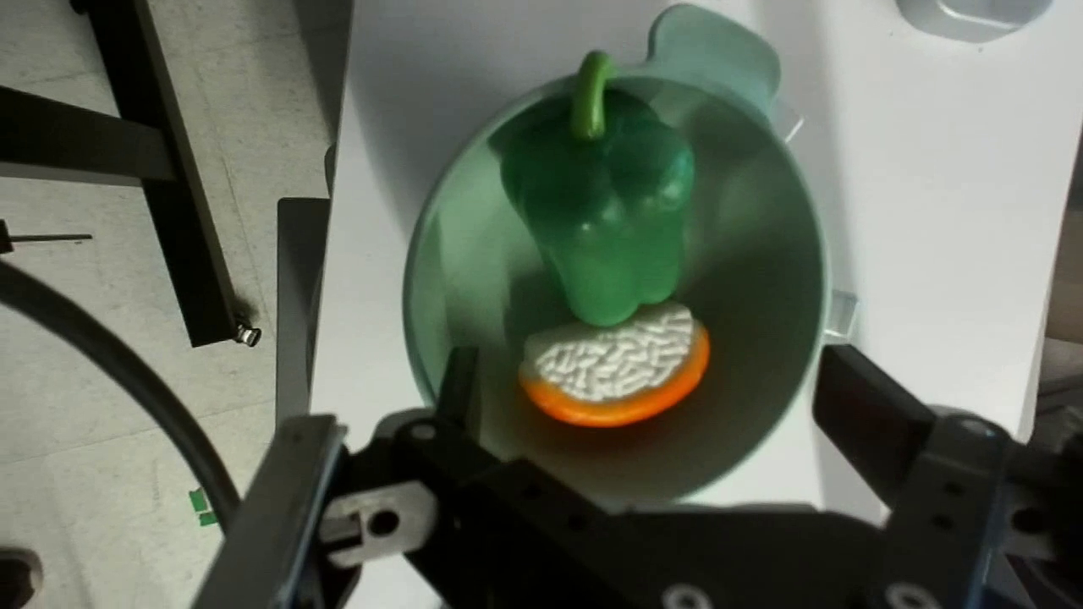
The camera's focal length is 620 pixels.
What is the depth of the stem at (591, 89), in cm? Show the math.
Actual size ≈ 2.0 cm
Edge pixels: (585, 139), (596, 50)
Apparent size = √((596 − 585)² + (139 − 50)²) = 90 px
Distance = focal length × actual size ÷ apparent size = 620 × 2.0 ÷ 90 = 13.8 cm
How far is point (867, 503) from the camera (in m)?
0.27
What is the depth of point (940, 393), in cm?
26.1
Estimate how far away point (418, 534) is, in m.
0.12
